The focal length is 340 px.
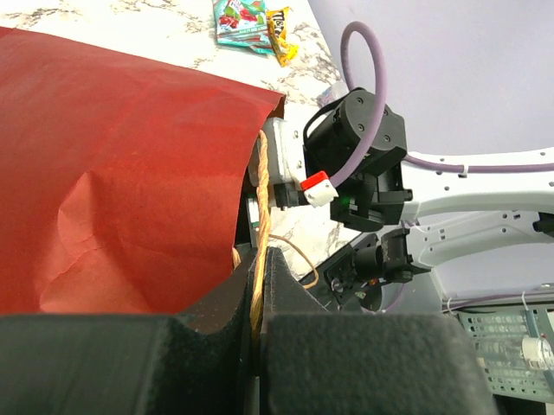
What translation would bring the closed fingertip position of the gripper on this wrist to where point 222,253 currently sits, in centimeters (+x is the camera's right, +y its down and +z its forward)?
(-1.8, 0.0, 0.1)

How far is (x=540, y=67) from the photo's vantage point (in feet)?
2.06

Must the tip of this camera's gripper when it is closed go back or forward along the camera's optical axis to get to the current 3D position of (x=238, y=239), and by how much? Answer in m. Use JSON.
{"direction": "forward", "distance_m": 0.124}

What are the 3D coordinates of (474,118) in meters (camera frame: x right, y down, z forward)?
(0.417, -0.202, 0.721)

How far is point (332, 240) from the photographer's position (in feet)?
2.14

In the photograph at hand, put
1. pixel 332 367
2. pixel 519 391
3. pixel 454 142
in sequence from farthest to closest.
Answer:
pixel 519 391 > pixel 454 142 > pixel 332 367

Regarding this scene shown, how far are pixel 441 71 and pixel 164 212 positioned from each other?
770 mm

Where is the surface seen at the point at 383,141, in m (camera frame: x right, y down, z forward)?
(0.083, -0.057, 0.274)

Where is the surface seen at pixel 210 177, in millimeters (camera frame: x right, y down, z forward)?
(-33, -16, 160)

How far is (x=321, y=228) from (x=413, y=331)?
0.61m

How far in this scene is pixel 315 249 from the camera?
616 mm

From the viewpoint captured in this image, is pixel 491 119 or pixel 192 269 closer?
pixel 192 269

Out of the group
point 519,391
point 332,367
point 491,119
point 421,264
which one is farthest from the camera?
point 519,391

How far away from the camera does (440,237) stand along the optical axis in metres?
0.52

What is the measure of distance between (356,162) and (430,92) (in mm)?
621

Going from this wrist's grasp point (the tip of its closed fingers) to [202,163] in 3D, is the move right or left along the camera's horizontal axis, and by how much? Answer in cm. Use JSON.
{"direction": "left", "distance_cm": 3.1}

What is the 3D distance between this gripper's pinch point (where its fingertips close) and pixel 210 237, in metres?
0.03

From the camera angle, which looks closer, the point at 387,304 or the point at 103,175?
the point at 103,175

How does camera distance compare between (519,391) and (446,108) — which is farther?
(519,391)

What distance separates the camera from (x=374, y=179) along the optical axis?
12.82 inches

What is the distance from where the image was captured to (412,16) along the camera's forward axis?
0.74 meters

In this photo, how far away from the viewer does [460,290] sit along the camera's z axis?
33.81 inches

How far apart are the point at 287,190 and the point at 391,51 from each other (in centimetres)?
72.0

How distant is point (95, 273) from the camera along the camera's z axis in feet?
0.50

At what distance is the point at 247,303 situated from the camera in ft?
0.28

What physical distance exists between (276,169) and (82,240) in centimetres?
11.3

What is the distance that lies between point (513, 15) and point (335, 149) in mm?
613
